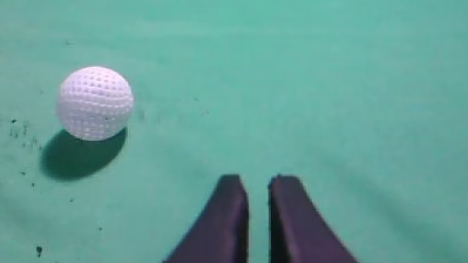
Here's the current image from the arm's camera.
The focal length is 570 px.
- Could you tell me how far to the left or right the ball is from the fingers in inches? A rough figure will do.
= left by 3
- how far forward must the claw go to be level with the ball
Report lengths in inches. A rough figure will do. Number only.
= 6
